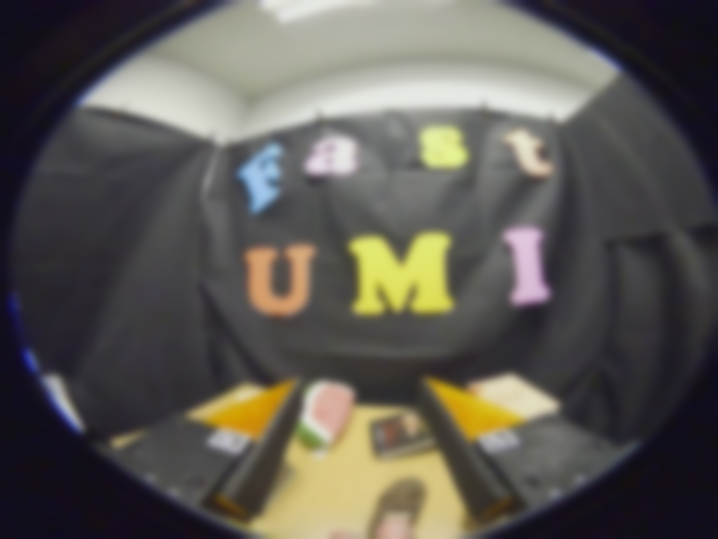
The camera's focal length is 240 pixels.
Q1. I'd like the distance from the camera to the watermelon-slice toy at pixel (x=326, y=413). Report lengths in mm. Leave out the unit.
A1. 515

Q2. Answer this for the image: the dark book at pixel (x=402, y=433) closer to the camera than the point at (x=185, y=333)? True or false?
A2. true

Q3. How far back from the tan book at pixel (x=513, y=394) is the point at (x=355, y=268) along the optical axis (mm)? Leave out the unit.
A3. 417

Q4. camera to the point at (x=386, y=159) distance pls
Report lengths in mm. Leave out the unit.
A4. 866

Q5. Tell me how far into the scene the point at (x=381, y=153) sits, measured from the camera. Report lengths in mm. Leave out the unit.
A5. 872

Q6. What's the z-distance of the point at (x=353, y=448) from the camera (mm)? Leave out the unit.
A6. 466

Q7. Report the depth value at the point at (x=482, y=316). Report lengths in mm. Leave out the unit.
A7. 736

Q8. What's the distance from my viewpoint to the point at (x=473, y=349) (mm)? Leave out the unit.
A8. 728

